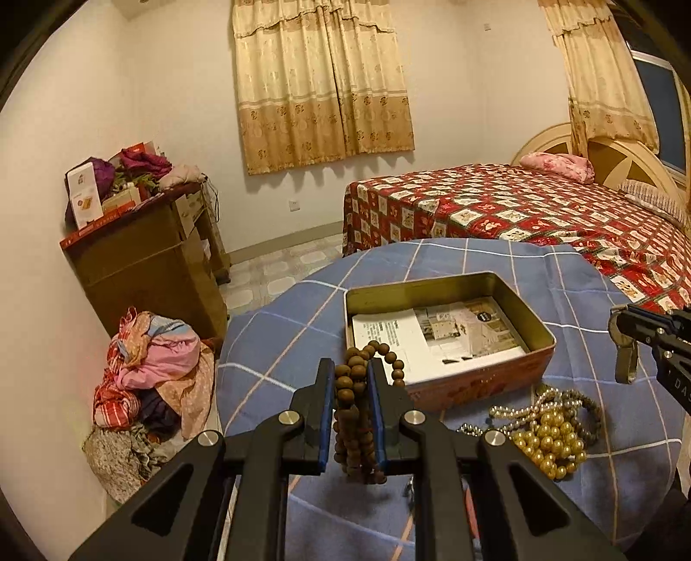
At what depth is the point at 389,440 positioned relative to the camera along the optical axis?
65mm

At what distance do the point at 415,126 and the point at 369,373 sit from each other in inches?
106.71

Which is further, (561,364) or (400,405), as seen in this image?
(561,364)

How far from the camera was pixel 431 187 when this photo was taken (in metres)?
1.012

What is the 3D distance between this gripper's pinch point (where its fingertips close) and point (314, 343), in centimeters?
18.0

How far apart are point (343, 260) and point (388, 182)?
36.30 inches

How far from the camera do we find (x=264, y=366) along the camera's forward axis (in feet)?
0.912

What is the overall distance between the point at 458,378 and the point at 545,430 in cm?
9.1

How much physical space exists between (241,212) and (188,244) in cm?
116.2

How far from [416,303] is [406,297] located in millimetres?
19

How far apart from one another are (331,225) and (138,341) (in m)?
1.910

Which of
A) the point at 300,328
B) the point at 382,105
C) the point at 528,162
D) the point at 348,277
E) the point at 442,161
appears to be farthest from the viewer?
the point at 442,161

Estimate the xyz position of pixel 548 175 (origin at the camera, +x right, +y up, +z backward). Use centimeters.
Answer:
(145.6, 88.8, -137.7)

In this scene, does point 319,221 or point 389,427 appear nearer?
point 389,427

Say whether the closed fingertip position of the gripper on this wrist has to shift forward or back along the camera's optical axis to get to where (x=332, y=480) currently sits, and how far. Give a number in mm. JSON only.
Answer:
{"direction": "forward", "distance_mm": 36}

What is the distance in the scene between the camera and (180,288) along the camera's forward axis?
975 mm

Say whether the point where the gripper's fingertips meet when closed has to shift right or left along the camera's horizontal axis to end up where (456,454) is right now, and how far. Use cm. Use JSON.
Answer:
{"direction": "right", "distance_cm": 2.8}

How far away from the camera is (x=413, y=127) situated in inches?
83.79

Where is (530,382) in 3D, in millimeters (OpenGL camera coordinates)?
(182, -86, -211)

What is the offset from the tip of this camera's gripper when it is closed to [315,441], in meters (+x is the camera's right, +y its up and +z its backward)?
(-0.009, -0.006, 0.064)

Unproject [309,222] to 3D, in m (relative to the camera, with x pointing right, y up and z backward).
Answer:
(-0.345, 0.675, -2.297)

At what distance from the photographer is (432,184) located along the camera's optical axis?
1.114 meters

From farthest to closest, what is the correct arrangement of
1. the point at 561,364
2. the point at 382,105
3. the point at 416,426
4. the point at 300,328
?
1. the point at 382,105
2. the point at 300,328
3. the point at 561,364
4. the point at 416,426

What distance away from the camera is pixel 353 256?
479mm

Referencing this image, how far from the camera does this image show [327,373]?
4.00 inches

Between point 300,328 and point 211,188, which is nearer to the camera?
point 300,328

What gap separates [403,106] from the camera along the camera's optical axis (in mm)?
1948
